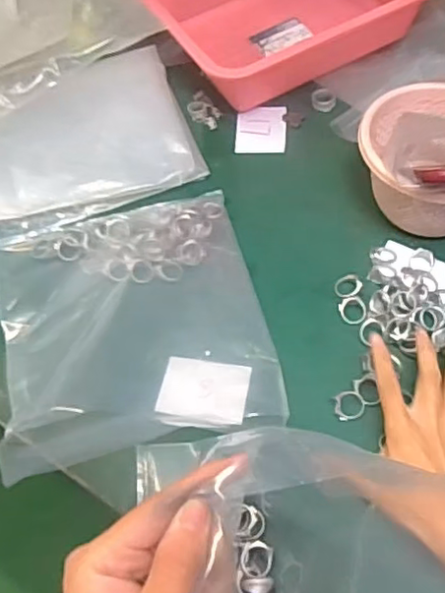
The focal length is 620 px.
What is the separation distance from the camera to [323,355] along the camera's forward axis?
548 mm

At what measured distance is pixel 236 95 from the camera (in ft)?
2.31

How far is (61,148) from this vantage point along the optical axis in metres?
0.66

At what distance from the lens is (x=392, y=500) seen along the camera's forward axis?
16.56 inches

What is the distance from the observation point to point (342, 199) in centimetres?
63.9

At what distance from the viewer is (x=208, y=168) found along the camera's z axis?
66.5 cm

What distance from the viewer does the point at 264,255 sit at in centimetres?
61.2

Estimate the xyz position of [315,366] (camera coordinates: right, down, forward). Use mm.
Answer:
(84, 63, 541)

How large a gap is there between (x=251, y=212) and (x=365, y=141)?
0.14m

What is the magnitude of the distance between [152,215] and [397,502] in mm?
350

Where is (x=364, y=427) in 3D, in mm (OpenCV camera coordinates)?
(116, 106, 484)

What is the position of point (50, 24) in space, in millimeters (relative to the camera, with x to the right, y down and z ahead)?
(-177, -287, 720)

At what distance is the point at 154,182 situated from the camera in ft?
2.11

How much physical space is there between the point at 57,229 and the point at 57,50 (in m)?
0.20

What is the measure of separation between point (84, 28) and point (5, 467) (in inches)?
19.56

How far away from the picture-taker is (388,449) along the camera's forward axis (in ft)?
1.44

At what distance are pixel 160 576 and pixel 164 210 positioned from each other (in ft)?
1.38
